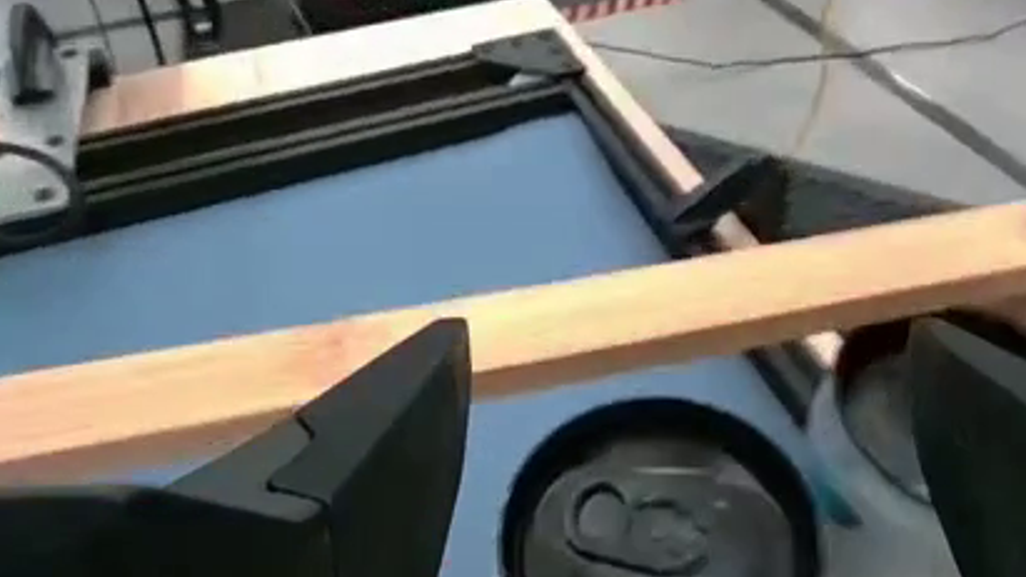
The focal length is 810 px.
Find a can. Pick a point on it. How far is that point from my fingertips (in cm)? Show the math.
Where the fingertips would meet: at (697, 357), depth ≈ 10.9 cm
Can: at (665, 555), depth ≈ 13.1 cm
Ahead = object depth − fingertip depth = 13.1 − 10.9 = 2.2 cm
Right of the fingertips ≈ -0.3 cm
Down from the fingertips ≈ 3.6 cm
Straight-line distance = √(ahead² + right² + down²) = √(2.2² + (-0.3)² + 3.6²) = 4.2 cm
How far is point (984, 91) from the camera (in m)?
2.069
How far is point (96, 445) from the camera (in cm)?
13.6
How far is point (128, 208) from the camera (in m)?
0.422
